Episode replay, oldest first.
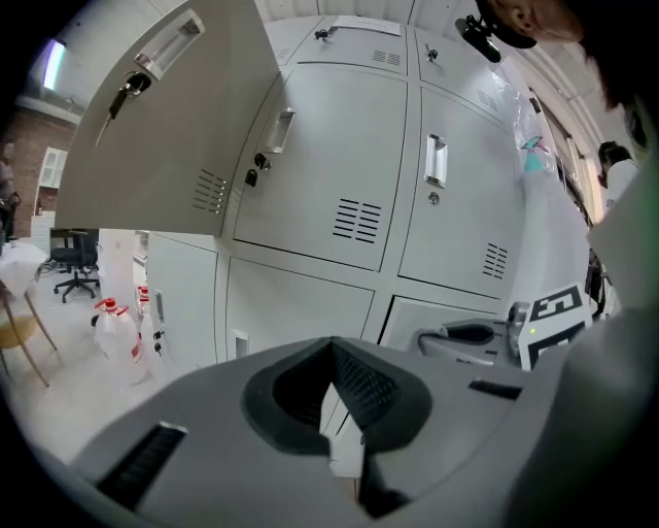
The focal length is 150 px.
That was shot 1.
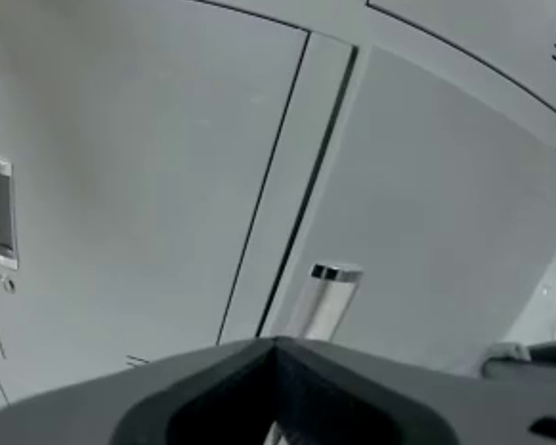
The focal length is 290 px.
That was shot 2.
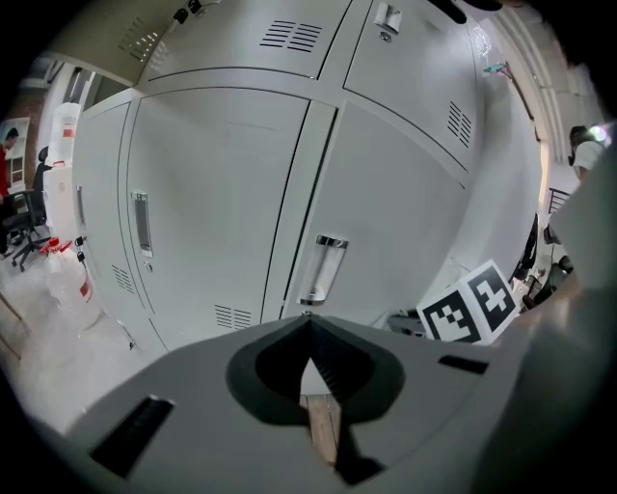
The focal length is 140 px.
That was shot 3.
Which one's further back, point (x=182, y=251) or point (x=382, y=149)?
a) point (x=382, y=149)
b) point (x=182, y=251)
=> b) point (x=182, y=251)
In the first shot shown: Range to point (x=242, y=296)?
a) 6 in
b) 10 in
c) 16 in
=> b) 10 in
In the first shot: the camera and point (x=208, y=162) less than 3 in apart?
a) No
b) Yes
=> a) No
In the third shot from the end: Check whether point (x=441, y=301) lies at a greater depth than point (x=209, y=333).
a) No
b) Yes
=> a) No
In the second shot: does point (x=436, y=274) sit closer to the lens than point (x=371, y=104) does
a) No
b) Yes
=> a) No
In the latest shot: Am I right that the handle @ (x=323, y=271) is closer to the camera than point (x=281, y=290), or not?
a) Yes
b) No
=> a) Yes
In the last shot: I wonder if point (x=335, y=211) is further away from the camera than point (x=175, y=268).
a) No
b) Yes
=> a) No
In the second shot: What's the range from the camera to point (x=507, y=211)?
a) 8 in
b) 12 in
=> a) 8 in
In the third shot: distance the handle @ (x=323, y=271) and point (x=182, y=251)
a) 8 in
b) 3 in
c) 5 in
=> a) 8 in
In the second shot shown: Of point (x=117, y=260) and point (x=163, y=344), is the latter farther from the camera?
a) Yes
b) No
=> a) Yes
